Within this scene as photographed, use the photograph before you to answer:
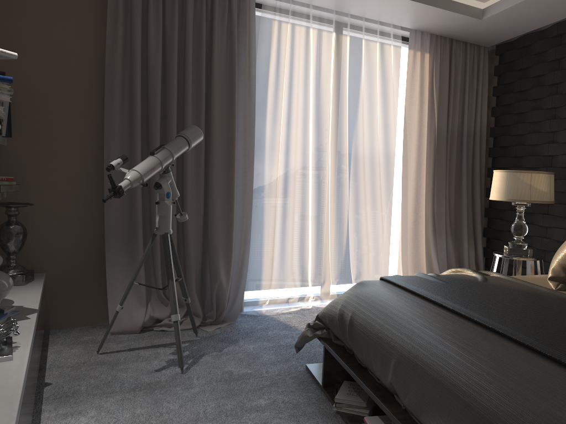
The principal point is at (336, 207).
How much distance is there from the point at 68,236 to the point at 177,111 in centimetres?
113

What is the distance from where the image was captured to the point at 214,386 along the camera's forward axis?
2539 millimetres

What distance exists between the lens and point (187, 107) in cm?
343

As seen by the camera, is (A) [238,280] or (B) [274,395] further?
(A) [238,280]

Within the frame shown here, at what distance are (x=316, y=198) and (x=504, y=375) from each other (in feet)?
9.29

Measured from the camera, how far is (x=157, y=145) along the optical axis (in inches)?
132

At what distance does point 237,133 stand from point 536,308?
2.53 m

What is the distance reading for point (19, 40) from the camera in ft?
10.1

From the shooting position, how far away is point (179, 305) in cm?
349

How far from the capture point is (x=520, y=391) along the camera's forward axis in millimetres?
1370

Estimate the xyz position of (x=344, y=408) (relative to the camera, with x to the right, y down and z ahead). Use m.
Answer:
(0.04, 0.95, 2.28)

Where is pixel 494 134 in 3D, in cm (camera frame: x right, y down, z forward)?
(155, -71, 476)

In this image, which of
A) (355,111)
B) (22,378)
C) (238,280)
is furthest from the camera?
(355,111)

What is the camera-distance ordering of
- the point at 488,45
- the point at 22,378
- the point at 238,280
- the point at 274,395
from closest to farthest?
1. the point at 22,378
2. the point at 274,395
3. the point at 238,280
4. the point at 488,45

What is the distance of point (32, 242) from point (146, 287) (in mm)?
770

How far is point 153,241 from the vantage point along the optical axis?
288 centimetres

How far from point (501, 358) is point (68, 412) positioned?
191cm

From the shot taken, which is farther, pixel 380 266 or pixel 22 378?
pixel 380 266

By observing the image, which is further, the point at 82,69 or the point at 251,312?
the point at 251,312

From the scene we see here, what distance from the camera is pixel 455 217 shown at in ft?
15.8

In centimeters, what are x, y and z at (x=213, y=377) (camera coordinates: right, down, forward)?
(-67, 93, 264)

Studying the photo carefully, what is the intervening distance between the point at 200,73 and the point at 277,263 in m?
1.60

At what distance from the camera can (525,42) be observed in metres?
4.37
